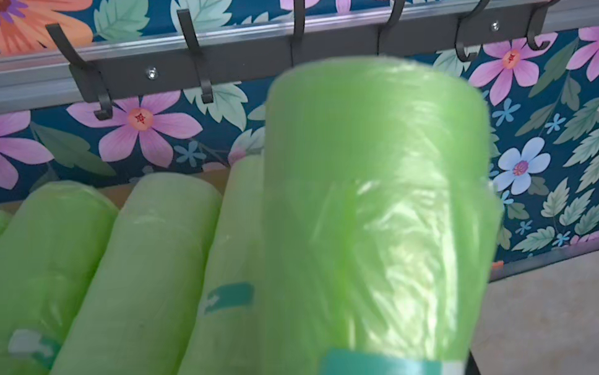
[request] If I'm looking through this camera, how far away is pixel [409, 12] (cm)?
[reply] 35.6 cm
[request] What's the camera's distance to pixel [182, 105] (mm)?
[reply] 406 mm
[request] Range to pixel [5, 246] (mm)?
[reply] 206 mm
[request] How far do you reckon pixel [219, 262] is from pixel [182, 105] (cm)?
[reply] 25.0 cm
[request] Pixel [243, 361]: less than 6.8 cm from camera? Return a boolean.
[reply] False
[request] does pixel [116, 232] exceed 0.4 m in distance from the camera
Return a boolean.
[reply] False
